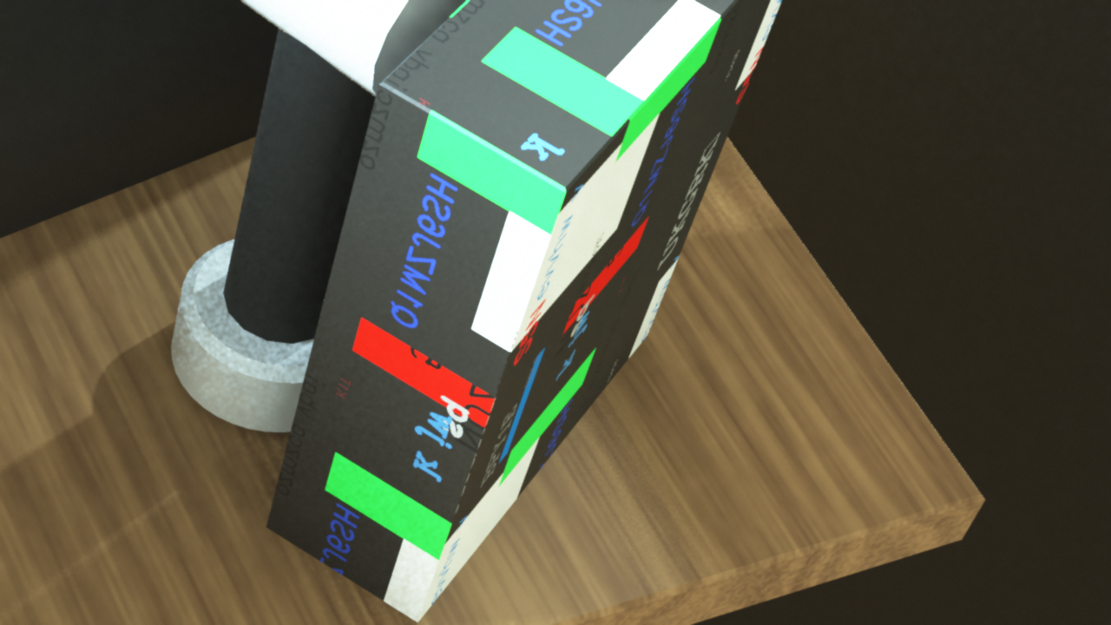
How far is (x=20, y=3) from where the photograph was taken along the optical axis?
81.8 cm

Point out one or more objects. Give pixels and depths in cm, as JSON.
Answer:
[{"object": "box", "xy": [500, 266], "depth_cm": 71.3}]

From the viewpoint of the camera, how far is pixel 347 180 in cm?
80.1

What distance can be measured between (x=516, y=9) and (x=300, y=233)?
129 mm

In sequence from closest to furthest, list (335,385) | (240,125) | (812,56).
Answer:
(335,385), (240,125), (812,56)

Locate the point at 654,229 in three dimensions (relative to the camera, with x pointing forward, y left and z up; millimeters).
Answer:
(839, -34, 28)

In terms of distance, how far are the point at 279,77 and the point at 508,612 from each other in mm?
201

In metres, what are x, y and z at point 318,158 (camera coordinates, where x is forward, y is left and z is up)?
(0.790, 0.075, 0.049)

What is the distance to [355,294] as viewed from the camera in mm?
751

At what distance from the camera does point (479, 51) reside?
712 millimetres

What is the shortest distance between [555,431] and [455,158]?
0.656 feet

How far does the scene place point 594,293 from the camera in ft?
2.63

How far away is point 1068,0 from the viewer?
4.352 ft

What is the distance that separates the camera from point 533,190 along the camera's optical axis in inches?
27.11

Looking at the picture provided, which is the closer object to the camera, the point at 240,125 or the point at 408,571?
the point at 408,571

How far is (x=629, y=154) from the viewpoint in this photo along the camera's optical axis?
734 millimetres

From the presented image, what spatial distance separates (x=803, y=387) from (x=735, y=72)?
173mm

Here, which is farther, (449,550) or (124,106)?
(124,106)
